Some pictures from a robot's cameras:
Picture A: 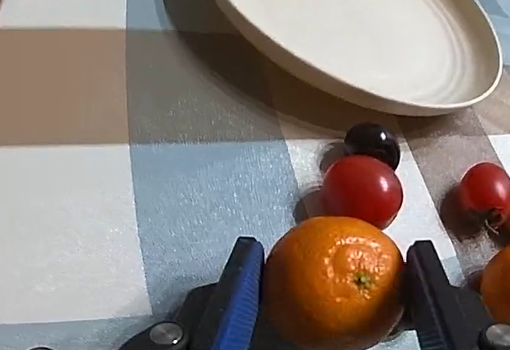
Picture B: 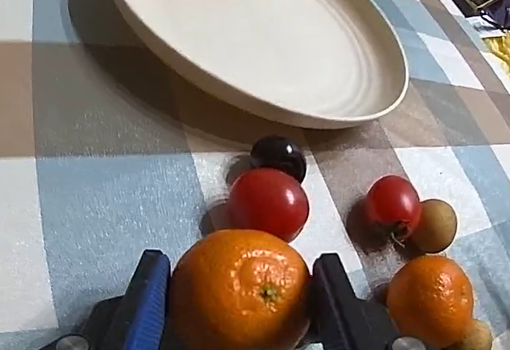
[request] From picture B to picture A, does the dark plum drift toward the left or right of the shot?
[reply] right
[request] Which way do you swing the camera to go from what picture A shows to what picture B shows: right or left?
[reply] right
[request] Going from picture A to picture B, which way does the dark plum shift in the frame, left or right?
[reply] left
